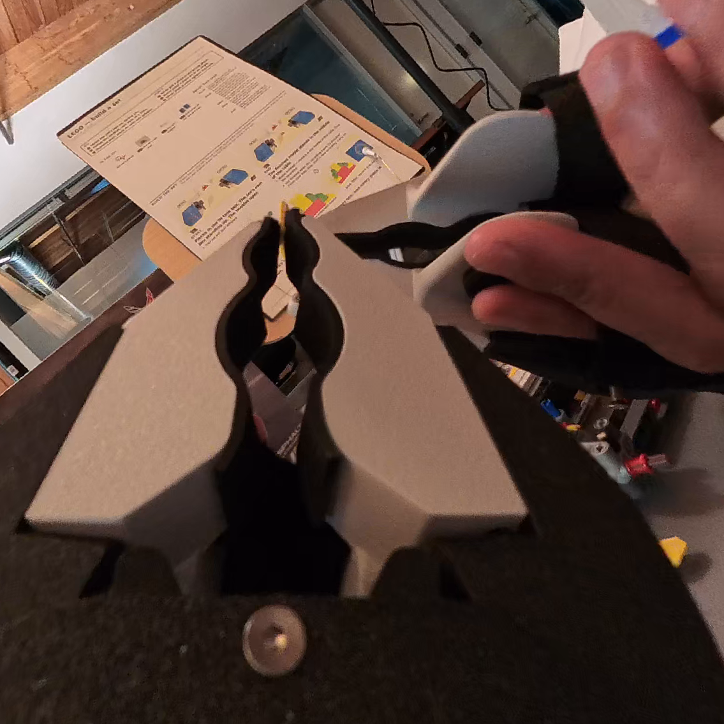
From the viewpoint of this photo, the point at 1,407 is 40.8 cm away.
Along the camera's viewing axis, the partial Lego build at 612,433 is 24.6 cm out.
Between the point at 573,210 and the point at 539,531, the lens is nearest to the point at 539,531.
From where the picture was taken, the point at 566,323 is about 14.1 cm away.
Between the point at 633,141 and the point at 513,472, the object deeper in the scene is the point at 633,141.
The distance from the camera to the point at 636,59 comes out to 10.1 cm.
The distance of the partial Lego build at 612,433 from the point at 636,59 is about 17.6 cm.
